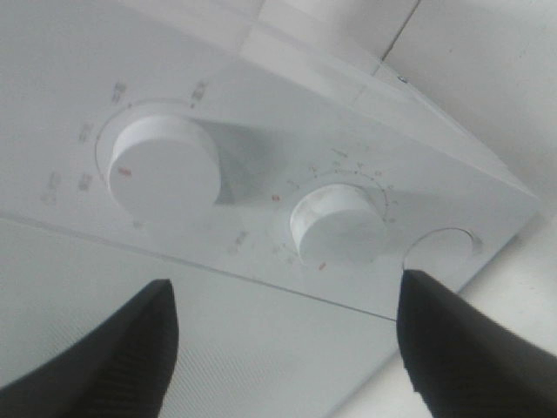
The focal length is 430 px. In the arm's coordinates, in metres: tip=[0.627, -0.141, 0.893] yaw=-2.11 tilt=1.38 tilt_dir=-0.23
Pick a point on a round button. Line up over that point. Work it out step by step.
Round button: pixel (444, 252)
Where the gripper would land: right of the picture
Offset right in the picture ≈ -0.001 m
Offset up in the picture ≈ 0.064 m
Picture right, in the arm's axes = (cos(yaw), sin(yaw)) = (cos(-2.11), sin(-2.11)) = (-0.513, -0.858)
Picture up, in the arm's axes = (-sin(yaw), cos(yaw)) = (0.858, -0.513)
Move = offset right × picture right + offset up × picture up = -0.001 × (-0.513, -0.858) + 0.064 × (0.858, -0.513) = (0.055, -0.032) m
New position = tip + move = (0.627, -0.141) + (0.055, -0.032) = (0.682, -0.173) m
Length of the move = √(0.055² + (-0.032)²) = 0.064 m
Lined up before the move (within 0.02 m)? 0.064 ≥ 0.02, so no
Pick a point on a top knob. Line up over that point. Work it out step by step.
Top knob: pixel (164, 170)
Where the gripper would land: right of the picture
Offset right in the picture ≈ -0.009 m
Offset up in the picture ≈ 0.045 m
Picture right, in the arm's axes = (cos(yaw), sin(yaw)) = (cos(-2.11), sin(-2.11)) = (-0.513, -0.858)
Picture up, in the arm's axes = (-sin(yaw), cos(yaw)) = (0.858, -0.513)
Move = offset right × picture right + offset up × picture up = -0.009 × (-0.513, -0.858) + 0.045 × (0.858, -0.513) = (0.043, -0.015) m
New position = tip + move = (0.627, -0.141) + (0.043, -0.015) = (0.670, -0.156) m
Length of the move = √(0.043² + (-0.015)²) = 0.046 m
Lined up before the move (within 0.02 m)? 0.046 ≥ 0.02, so no
